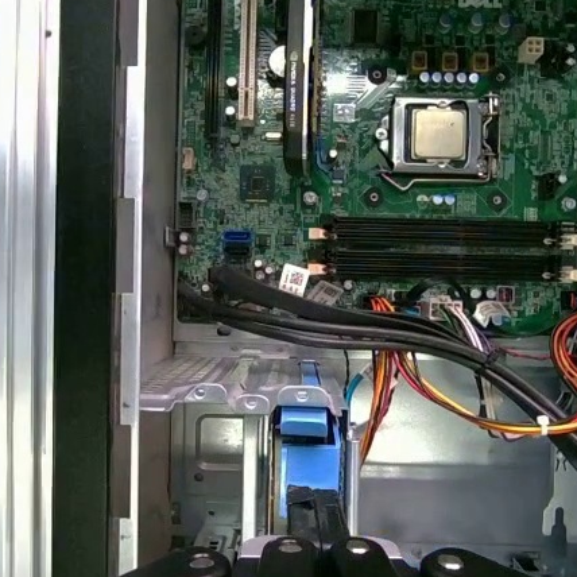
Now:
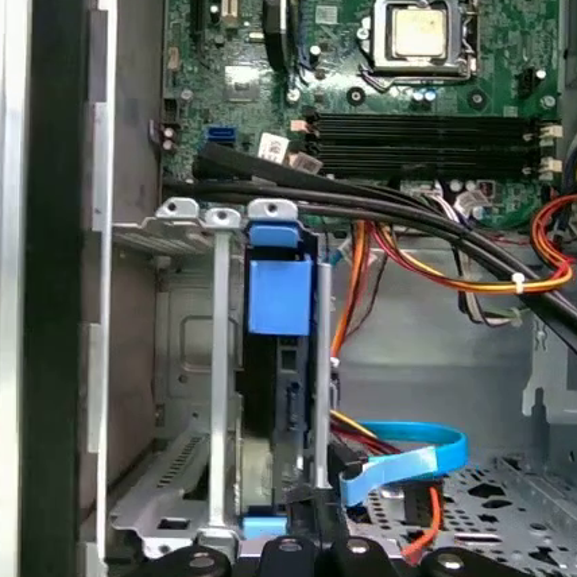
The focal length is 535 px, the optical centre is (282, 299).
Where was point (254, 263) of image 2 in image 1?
[283, 449]
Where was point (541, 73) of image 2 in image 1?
[562, 178]
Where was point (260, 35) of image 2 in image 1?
[278, 135]
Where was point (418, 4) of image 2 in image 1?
[438, 104]
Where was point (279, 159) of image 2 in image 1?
[300, 291]
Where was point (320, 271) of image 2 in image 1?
[349, 447]
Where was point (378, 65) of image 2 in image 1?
[397, 166]
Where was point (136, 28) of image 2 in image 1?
[153, 144]
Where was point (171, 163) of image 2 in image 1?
[187, 265]
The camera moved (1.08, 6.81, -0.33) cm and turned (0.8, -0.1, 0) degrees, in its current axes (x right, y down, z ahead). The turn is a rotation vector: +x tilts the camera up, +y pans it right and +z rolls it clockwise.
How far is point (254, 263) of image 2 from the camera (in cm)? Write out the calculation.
In image 1: (283, 449)
Lens distortion: small
With the camera's turn undone = (283, 449) rotated by (-0.8, 0.1, 0) degrees = (284, 457)
Disparity in y = 457 - 263 = 194 px
Pixels from centre = 457 - 299 = 158 px
Depth = (focal length * move down - pixels from centre * move ahead) / disparity = (535 * 6.81 - 158 * (-0.33)) / 194 = (3643.35 - (-52.14)) / 194 = 3695.49 / 194 = 19.0 cm
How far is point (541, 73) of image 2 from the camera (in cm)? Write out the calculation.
In image 1: (562, 178)
Lens distortion: small
With the camera's turn undone = (562, 178) rotated by (-0.8, 0.1, 0) degrees = (562, 186)
Disparity in y = 186 - 73 = 113 px
Pixels from centre = 186 - 299 = -113 px
Depth = (focal length * move down - pixels from centre * move ahead) / disparity = (535 * 6.81 - (-113) * (-0.33)) / 113 = (3643.35 - 37.29) / 113 = 3606.06 / 113 = 31.9 cm
